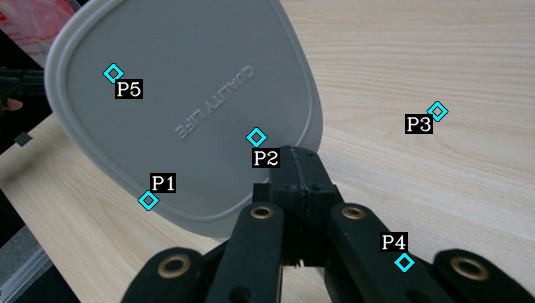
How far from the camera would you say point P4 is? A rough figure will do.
About 5 centimeters

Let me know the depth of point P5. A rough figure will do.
About 7 centimeters

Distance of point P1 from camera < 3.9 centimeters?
No

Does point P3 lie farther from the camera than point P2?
Yes

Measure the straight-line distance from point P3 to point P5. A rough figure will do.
About 24 centimeters

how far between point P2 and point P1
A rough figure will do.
About 5 centimeters

